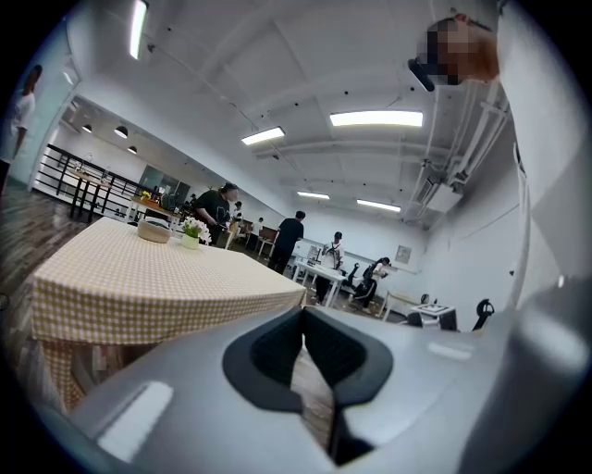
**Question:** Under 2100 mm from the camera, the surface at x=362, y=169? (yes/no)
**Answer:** No.

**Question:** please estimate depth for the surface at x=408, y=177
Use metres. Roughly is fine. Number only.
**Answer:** 2.74

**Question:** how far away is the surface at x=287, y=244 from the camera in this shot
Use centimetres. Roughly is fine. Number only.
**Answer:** 282

